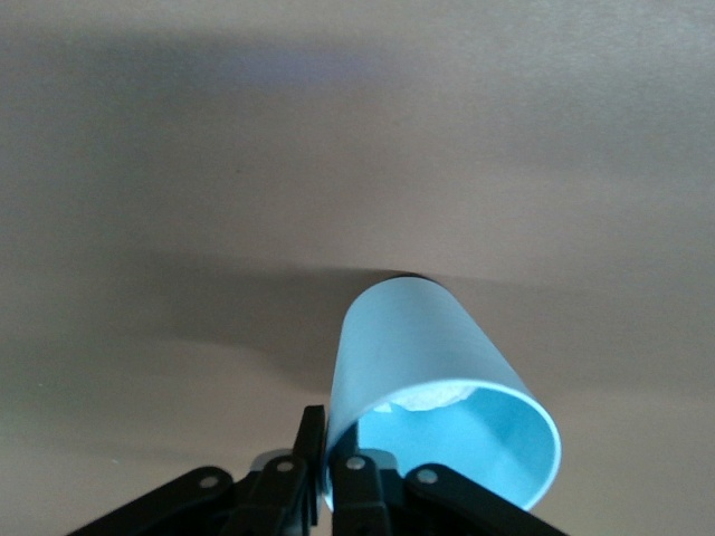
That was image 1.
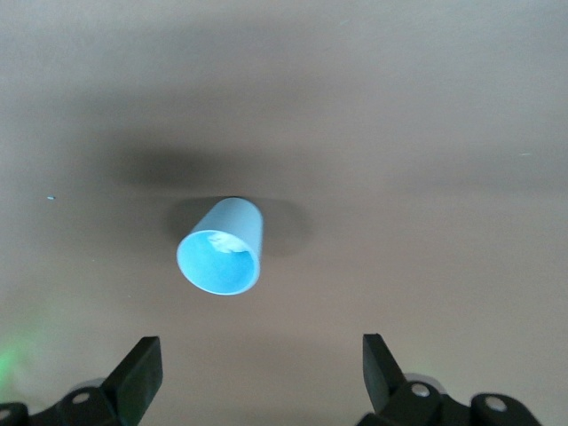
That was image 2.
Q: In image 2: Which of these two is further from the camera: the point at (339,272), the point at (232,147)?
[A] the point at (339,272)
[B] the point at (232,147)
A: A
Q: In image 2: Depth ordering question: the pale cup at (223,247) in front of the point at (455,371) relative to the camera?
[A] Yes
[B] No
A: A
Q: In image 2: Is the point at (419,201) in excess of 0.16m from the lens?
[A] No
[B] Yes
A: B
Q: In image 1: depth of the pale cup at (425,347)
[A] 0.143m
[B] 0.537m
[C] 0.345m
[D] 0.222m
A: A
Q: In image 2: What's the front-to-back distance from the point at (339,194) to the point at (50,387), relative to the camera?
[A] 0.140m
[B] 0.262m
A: B
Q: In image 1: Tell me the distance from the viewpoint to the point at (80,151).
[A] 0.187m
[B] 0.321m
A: A
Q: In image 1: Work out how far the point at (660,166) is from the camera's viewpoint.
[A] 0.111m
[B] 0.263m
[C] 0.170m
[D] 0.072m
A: C
